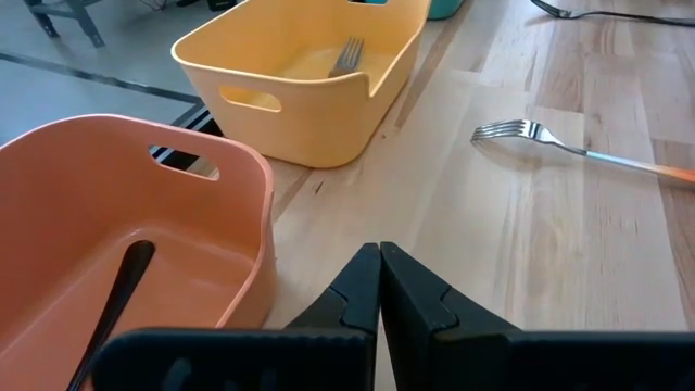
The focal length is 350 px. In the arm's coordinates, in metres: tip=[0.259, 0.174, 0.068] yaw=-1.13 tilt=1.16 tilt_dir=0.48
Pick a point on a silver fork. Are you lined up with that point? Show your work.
Silver fork: at (345, 57)
Where the gripper would land if lowered straight down: (388, 363)
Offset right in the image ~ -0.019 m
Offset up in the image ~ 0.303 m
Image right, in the arm's axes = (cos(yaw), sin(yaw)) = (cos(-1.13), sin(-1.13)) = (0.427, -0.904)
Image up, in the arm's axes = (-sin(yaw), cos(yaw)) = (0.904, 0.427)
Move = offset right * image right + offset up * image up = -0.019 * (0.427, -0.904) + 0.303 * (0.904, 0.427) = (0.266, 0.147) m
Target = tip + move = (0.259, 0.174) + (0.266, 0.147) = (0.525, 0.321) m
Distance to move = sqrt(0.266**2 + 0.147**2) = 0.304 m
Lined up (within 0.02 m)? 0.304 >= 0.02, so no
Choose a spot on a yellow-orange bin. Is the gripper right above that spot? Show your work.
Yellow-orange bin: at (315, 91)
Where the gripper would land if lowered straight down: (388, 363)
Offset right in the image ~ -0.030 m
Offset up in the image ~ 0.120 m
Image right, in the arm's axes = (cos(yaw), sin(yaw)) = (cos(-1.13), sin(-1.13)) = (0.427, -0.904)
Image up, in the arm's axes = (-sin(yaw), cos(yaw)) = (0.904, 0.427)
Move = offset right * image right + offset up * image up = -0.030 * (0.427, -0.904) + 0.120 * (0.904, 0.427) = (0.096, 0.078) m
Target = tip + move = (0.259, 0.174) + (0.096, 0.078) = (0.355, 0.252) m
Distance to move = sqrt(0.096**2 + 0.078**2) = 0.124 m
Lined up (within 0.02 m)? 0.124 >= 0.02, so no
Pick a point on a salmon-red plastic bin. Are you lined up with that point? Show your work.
Salmon-red plastic bin: at (130, 235)
Where the gripper would land if lowered straight down: (388, 363)
Offset right in the image ~ -0.157 m
Offset up in the image ~ 0.080 m
Image right, in the arm's axes = (cos(yaw), sin(yaw)) = (cos(-1.13), sin(-1.13)) = (0.427, -0.904)
Image up, in the arm's axes = (-sin(yaw), cos(yaw)) = (0.904, 0.427)
Move = offset right * image right + offset up * image up = -0.157 * (0.427, -0.904) + 0.080 * (0.904, 0.427) = (0.005, 0.176) m
Target = tip + move = (0.259, 0.174) + (0.005, 0.176) = (0.264, 0.350) m
Distance to move = sqrt(0.005**2 + 0.176**2) = 0.176 m
Lined up (within 0.02 m)? 0.176 >= 0.02, so no
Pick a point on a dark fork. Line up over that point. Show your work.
Dark fork: at (114, 304)
Where the gripper would land if lowered straight down: (388, 363)
Offset right in the image ~ -0.149 m
Offset up in the image ~ 0.034 m
Image right, in the arm's axes = (cos(yaw), sin(yaw)) = (cos(-1.13), sin(-1.13)) = (0.427, -0.904)
Image up, in the arm's axes = (-sin(yaw), cos(yaw)) = (0.904, 0.427)
Move = offset right * image right + offset up * image up = -0.149 * (0.427, -0.904) + 0.034 * (0.904, 0.427) = (-0.033, 0.149) m
Target = tip + move = (0.259, 0.174) + (-0.033, 0.149) = (0.226, 0.323) m
Distance to move = sqrt((-0.033)**2 + 0.149**2) = 0.153 m
Lined up before moving (within 0.02 m)? 0.153 >= 0.02, so no
